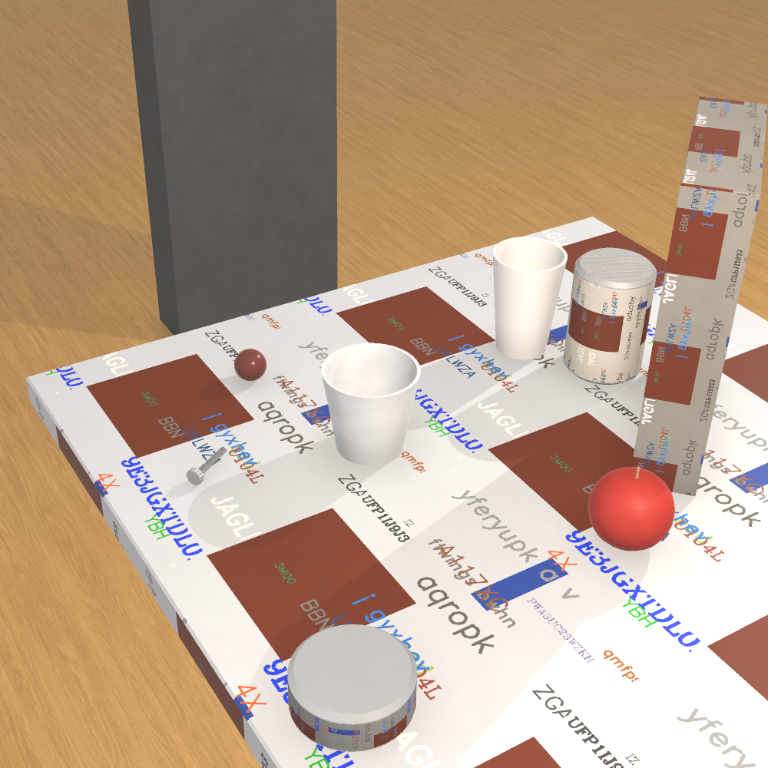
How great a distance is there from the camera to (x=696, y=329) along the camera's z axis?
2.927ft

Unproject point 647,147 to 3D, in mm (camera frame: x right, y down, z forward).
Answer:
(788, -706, 3526)

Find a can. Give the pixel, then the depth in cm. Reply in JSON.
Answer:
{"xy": [352, 687], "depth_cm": 75.5}

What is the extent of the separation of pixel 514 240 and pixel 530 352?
0.359 ft

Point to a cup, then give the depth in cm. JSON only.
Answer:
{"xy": [369, 417], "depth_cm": 96.2}

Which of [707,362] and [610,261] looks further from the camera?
[610,261]

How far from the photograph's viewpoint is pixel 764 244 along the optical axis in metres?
3.020

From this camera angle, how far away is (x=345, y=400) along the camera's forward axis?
3.138 feet

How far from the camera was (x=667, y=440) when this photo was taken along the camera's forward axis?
0.953 meters

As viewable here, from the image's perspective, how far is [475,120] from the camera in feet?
12.081

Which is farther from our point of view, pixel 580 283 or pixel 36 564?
pixel 36 564

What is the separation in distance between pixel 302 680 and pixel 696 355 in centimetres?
38.9

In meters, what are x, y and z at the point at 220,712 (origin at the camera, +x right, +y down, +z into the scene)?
(-0.242, 0.485, 1.743)

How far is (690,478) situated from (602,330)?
173mm

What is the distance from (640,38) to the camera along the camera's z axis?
14.378 ft

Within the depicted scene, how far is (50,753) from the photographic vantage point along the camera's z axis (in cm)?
167.7

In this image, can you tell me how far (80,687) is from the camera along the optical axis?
1.777m

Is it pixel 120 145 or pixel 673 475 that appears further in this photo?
pixel 120 145

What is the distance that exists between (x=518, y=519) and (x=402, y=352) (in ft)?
0.571
